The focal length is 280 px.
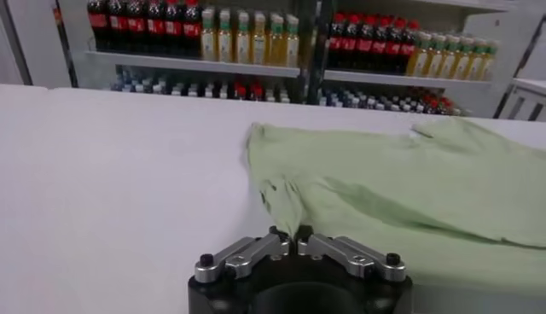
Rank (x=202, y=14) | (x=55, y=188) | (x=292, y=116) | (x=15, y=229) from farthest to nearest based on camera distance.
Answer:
(x=202, y=14)
(x=292, y=116)
(x=55, y=188)
(x=15, y=229)

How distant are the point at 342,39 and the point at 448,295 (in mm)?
1208

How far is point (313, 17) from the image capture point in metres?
1.108

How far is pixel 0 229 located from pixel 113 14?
3.694 ft

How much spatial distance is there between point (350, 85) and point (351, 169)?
1.300 m

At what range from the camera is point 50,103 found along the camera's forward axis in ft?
1.553

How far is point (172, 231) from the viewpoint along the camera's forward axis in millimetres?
265

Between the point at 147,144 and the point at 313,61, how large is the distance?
930mm

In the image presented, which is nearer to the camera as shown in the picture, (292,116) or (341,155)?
(341,155)

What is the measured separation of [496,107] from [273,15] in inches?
46.64

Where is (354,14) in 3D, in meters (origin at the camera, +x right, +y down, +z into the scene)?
(0.373, -0.672, 1.284)

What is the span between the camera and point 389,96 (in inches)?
61.85

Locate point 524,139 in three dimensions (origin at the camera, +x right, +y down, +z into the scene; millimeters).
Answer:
(518, -46, 575)

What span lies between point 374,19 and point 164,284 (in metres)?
1.378

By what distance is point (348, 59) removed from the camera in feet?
4.249

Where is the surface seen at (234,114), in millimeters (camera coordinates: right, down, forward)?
(-72, -86, 518)

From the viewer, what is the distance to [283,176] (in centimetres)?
34.5

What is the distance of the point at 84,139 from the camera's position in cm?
38.7

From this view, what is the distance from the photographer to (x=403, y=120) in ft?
1.928

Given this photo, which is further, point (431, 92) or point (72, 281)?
point (431, 92)

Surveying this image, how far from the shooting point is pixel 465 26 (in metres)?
1.584

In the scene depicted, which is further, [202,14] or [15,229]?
[202,14]

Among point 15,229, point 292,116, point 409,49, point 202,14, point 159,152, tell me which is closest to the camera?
point 15,229
